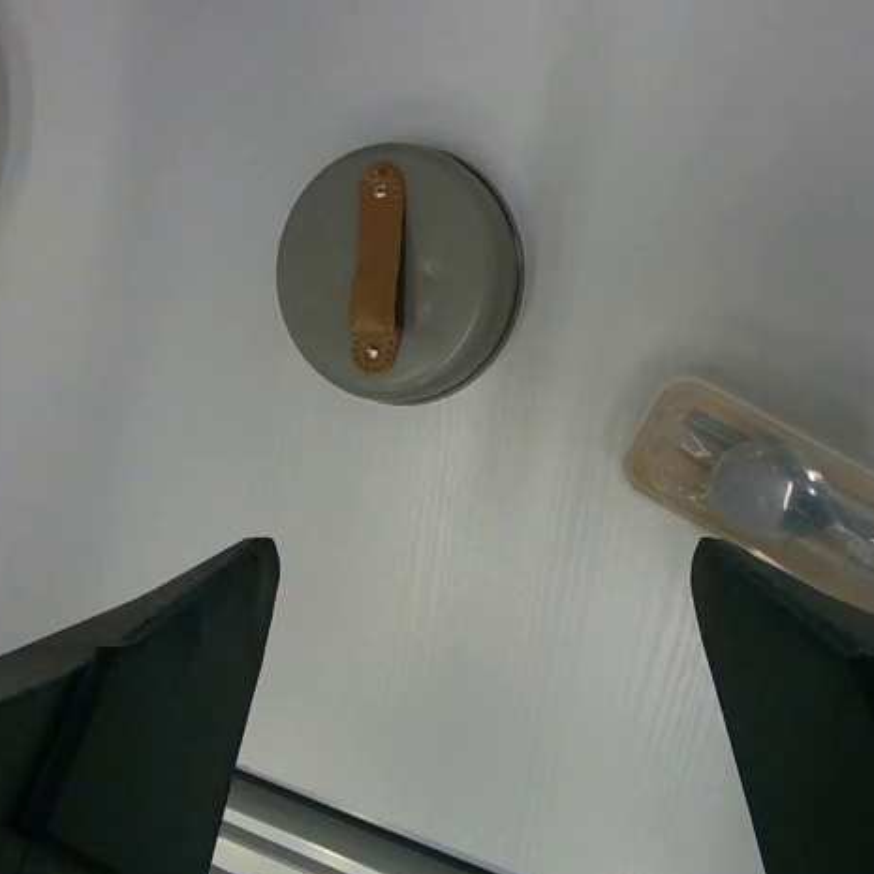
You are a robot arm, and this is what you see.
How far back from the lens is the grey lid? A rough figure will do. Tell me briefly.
0.29 m from the camera.

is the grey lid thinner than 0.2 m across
Yep.

